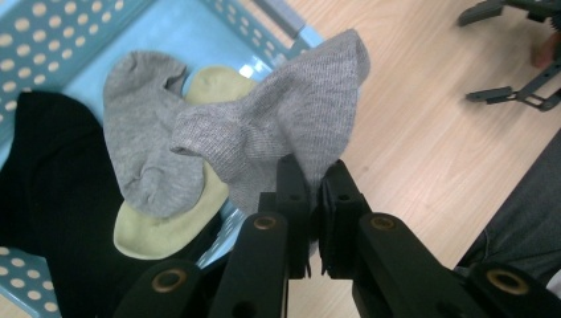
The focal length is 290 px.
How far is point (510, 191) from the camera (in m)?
0.330
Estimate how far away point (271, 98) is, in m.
0.111
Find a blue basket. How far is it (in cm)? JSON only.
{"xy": [65, 37], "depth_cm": 22.7}
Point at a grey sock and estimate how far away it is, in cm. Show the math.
Position in the image: (293, 117)
Opposite edges: (261, 83), (313, 191)
Size in the image = sqrt((313 - 261)**2 + (191 - 83)**2) = 120 px
Actual size ~ 4.6 cm
Distance from the camera = focal length * actual size / size in the image = 290 * 4.6 / 120 = 11.1 cm
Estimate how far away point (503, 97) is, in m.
0.293
